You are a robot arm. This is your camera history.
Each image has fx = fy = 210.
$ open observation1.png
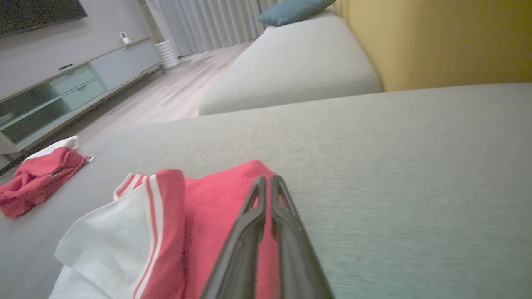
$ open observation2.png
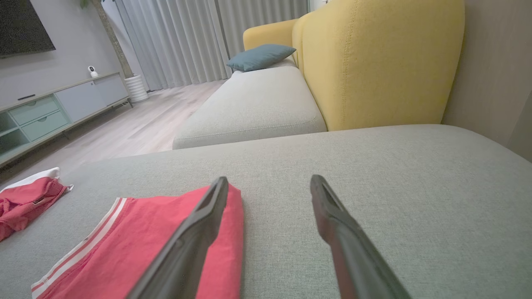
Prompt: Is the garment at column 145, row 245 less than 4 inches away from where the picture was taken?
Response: Nope

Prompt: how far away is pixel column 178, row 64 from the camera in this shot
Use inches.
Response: 143.6

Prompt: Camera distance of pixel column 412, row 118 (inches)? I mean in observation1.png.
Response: 10.9

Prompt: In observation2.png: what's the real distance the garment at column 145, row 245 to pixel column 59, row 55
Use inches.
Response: 132.2

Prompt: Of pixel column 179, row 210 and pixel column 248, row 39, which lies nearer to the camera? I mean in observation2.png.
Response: pixel column 179, row 210

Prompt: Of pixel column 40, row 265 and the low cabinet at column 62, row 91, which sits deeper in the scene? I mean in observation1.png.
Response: low cabinet at column 62, row 91

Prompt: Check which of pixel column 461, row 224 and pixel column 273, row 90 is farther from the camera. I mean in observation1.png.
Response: pixel column 273, row 90

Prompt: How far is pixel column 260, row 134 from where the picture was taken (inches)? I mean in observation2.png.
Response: 27.0

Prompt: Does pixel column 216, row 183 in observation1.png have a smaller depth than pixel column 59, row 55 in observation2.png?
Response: Yep

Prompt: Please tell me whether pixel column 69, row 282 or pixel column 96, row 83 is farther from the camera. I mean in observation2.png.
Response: pixel column 96, row 83

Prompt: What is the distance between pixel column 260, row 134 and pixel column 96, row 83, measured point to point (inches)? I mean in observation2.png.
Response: 108.9

